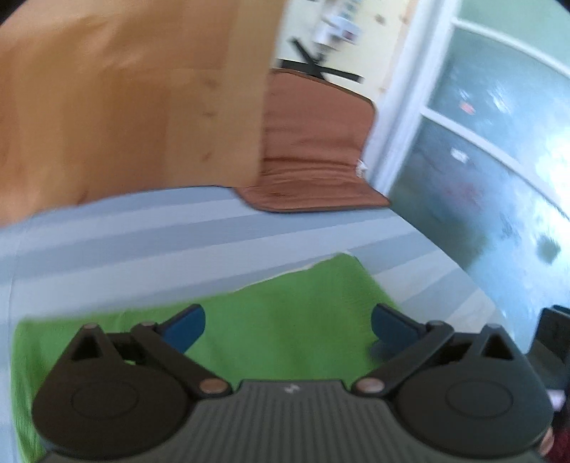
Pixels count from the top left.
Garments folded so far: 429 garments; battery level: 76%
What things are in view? Green cloth, striped sheet, wooden board, brown item, black gripper fingers
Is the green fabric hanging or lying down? It is lying down on the striped surface.
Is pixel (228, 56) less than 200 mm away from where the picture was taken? no
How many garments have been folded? So far, 429 garments have been folded.
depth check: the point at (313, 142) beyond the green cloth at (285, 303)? yes
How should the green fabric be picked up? Pinch it gently by an edge and lift slowly so it doesn't bunch up or snag.
